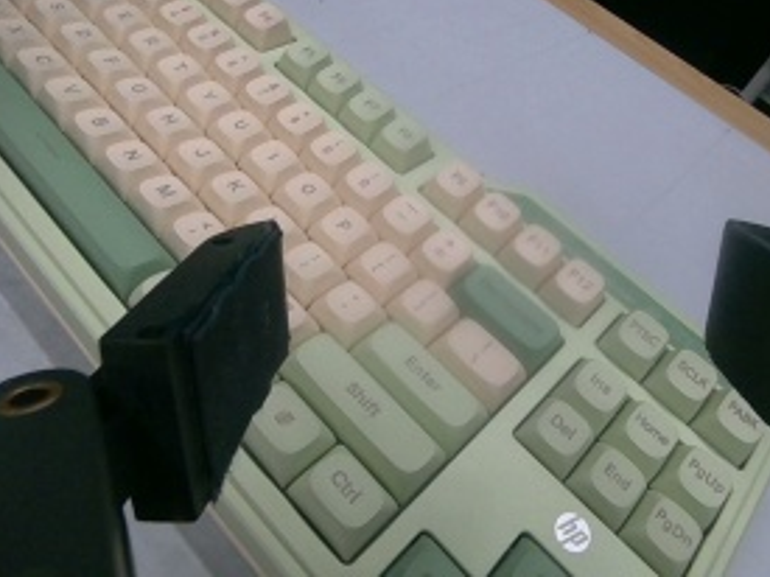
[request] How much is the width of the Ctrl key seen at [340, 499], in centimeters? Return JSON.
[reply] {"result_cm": 2.1}
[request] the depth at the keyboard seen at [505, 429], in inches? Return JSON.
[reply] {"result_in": 6.9}
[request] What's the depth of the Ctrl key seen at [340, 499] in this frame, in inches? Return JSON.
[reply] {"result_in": 5.7}
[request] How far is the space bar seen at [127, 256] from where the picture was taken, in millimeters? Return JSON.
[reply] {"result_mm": 172}
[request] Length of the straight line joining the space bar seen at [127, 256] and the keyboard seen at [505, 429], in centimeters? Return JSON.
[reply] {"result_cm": 11.9}
